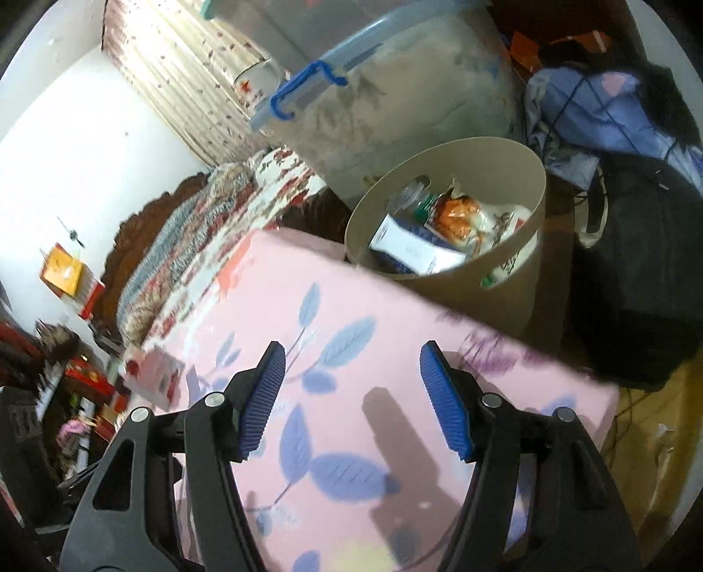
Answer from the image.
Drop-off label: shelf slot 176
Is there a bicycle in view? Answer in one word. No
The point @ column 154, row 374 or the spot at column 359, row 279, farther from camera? The point @ column 154, row 374
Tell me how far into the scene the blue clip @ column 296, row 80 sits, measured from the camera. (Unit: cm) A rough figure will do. 30 cm
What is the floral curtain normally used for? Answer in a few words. covering a window
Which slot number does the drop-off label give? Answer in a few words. slot 176
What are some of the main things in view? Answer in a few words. patterned pink cloth, round bin, plastic tub, black bag, curtain
